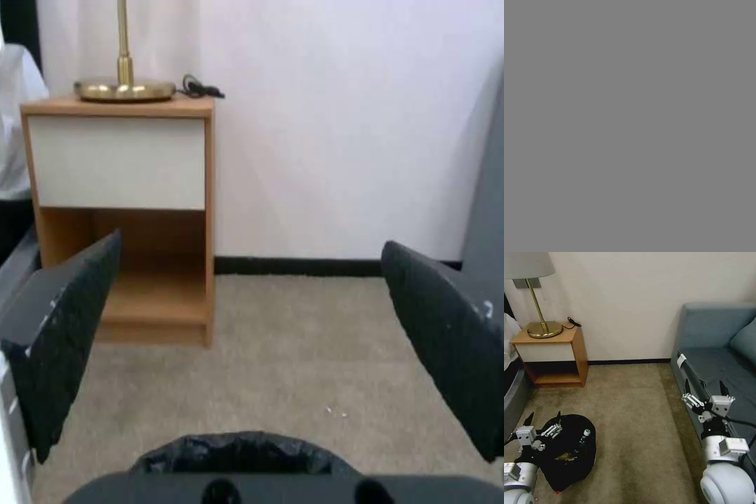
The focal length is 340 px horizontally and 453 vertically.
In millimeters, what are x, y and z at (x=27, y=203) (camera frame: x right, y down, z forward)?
(-539, -87, 770)

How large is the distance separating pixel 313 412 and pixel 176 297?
39.9 cm

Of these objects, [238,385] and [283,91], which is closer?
[238,385]

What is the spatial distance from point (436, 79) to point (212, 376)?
0.902m

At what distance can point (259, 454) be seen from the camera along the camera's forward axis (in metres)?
0.312

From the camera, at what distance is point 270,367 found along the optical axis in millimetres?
818

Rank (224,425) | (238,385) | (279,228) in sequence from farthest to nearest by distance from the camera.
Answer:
(279,228), (238,385), (224,425)

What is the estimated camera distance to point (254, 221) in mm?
1112

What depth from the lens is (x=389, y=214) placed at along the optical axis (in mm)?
1140

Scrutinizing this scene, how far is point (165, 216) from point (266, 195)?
0.323m

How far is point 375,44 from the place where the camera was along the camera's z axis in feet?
3.267

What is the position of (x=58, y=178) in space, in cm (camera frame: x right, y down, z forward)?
(-41.6, -11.8, 69.7)

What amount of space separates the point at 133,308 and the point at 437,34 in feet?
3.317

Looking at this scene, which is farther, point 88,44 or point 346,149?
point 346,149

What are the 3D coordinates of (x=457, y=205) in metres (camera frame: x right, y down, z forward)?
(0.658, -0.112, 1.149)

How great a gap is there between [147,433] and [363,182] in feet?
2.735

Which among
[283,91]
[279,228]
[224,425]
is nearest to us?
[224,425]

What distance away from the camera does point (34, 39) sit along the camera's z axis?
89.4cm

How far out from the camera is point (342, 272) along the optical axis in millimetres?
1176

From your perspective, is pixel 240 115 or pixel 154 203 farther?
pixel 240 115

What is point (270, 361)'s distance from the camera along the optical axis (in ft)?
2.740

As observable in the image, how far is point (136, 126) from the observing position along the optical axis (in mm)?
680

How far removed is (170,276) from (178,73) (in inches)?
17.47
